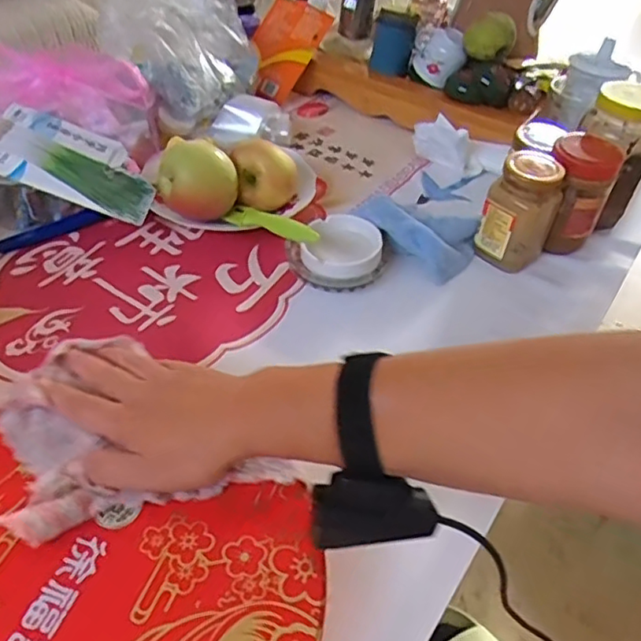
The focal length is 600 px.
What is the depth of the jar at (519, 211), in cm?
63.9
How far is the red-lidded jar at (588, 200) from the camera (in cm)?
66.6
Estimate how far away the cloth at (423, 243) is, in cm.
66.5
